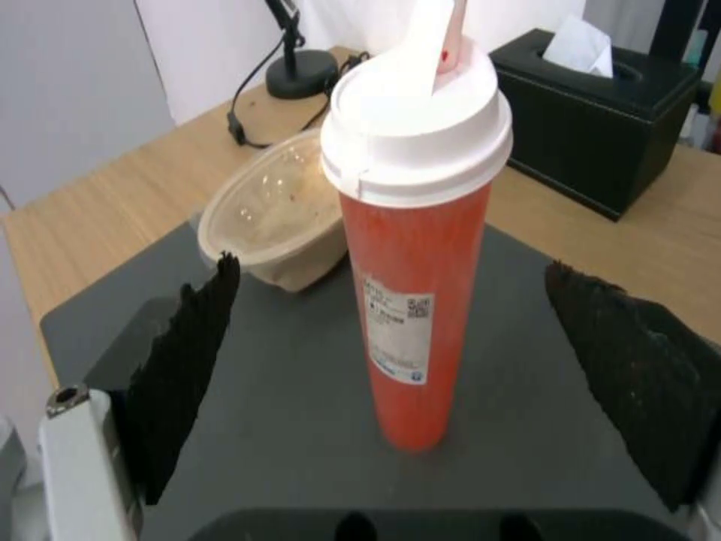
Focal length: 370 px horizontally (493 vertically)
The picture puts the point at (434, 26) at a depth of 16 cm.
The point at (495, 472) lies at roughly 26 cm from the camera.
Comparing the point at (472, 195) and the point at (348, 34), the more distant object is the point at (348, 34).
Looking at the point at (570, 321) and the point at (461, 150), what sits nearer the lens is the point at (570, 321).
